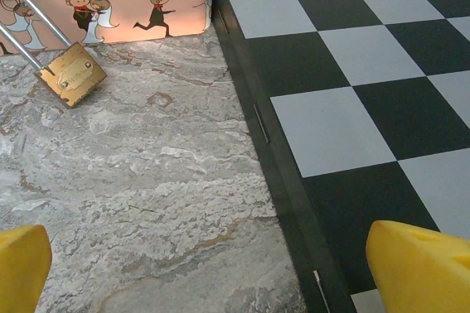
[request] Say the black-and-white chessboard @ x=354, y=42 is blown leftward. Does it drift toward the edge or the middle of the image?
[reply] The middle.
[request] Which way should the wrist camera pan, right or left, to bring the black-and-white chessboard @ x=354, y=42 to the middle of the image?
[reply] Right.
